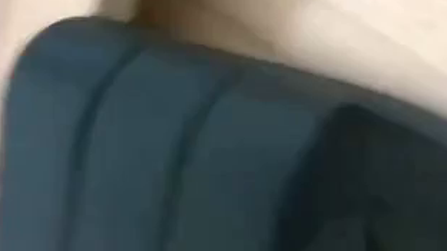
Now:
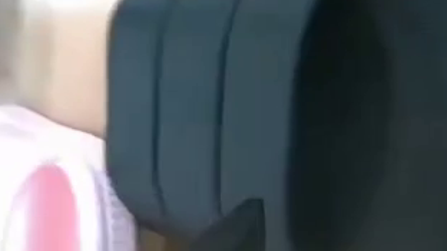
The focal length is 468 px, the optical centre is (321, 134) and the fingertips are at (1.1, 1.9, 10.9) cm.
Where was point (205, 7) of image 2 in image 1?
[162, 90]
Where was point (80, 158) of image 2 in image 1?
out of view
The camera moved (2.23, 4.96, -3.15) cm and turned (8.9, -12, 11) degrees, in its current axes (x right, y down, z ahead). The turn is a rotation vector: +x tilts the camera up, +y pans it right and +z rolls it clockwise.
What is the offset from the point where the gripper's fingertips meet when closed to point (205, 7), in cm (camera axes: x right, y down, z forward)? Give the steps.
Match in image 1: (162, 90)
Lens distortion: small
Corrected for the turn = (162, 90) rotated by (-8.9, 12, -11) degrees = (267, 184)
Shift in y = 184 − 7 = 177 px
Pixels from centre = 184 − 134 = 50 px
Depth = (focal length × move down − pixels from centre × move ahead) / shift = (468 × 4.96 − 50 × (-3.15)) / 177 = (2321.28 − (-157.5)) / 177 = 2478.78 / 177 = 14.0 cm
Right of the camera = (x − centre x) × depth / focal length = (205 − 321) × 14.0 / 468 = -3.5 cm
Down from the camera = (y − centre y) × depth / focal length = (7 − 134) × 14.0 / 468 = -3.8 cm
From the fingertips = (right, down, depth) − fingertips = (-3.5, -3.8, 14.0) − (1.1, 1.9, 10.9) = (-4.6, -5.7, 3.1) cm
If I closed now, would that point be between the fingertips? no
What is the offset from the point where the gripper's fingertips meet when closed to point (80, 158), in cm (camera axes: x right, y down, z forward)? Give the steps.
Match in image 1: out of view, so can't triangulate
Depth by eye ≈ 18.0 cm
Right of the camera = (x − centre x) × depth / focal length = (80 − 321) × 18.0 / 468 = -9.3 cm
Down from the camera = (y − centre y) × depth / focal length = (158 − 134) × 18.0 / 468 = 0.9 cm
From the fingertips = (right, down, depth) − fingertips = (-9.3, 0.9, 18.0) − (1.1, 1.9, 10.9) = (-10.4, -1.0, 7.1) cm
If I closed now, would that point be between the fingertips? no
